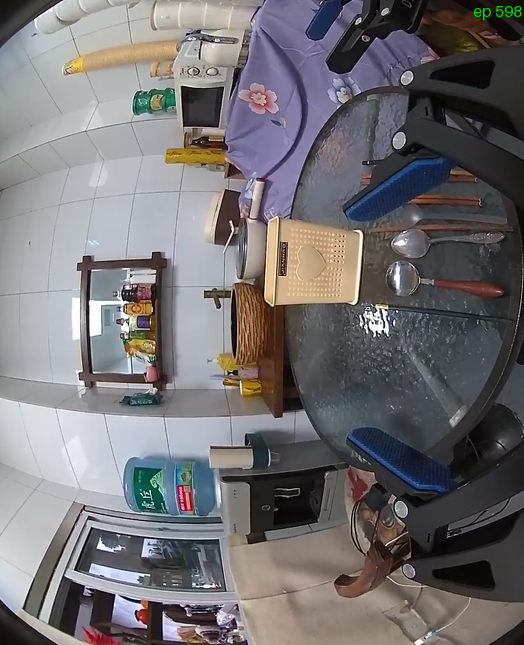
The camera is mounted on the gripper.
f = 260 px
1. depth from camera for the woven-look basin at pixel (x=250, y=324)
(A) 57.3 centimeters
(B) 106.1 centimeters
B
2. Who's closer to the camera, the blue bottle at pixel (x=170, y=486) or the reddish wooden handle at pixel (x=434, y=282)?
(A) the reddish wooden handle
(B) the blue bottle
A
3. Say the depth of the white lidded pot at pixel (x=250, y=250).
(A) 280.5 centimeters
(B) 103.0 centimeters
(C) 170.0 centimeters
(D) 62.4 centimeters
B
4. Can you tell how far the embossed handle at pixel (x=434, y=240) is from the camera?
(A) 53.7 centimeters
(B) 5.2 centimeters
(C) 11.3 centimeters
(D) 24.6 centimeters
D
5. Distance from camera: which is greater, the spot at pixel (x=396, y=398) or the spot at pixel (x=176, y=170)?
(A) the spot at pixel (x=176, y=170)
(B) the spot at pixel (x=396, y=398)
A
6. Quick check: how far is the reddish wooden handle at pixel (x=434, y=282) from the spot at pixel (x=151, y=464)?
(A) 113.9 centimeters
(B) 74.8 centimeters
A
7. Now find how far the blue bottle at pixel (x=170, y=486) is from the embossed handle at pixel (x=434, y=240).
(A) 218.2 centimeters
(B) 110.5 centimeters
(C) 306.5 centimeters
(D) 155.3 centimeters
B
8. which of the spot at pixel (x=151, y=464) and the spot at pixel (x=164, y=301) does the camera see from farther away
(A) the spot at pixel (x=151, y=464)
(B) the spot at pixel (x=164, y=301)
B
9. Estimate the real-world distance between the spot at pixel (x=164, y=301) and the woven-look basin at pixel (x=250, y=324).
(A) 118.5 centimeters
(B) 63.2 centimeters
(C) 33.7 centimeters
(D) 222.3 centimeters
B
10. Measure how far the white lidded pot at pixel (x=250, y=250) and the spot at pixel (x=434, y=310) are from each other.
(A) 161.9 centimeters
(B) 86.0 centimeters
B
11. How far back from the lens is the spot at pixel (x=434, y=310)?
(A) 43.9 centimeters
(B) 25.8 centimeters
B
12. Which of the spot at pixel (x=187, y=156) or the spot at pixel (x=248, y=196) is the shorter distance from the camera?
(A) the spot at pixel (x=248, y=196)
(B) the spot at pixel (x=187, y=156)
A
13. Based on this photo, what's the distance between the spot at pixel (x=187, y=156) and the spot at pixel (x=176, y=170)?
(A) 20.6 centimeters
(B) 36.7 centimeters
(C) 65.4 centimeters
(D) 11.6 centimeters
A
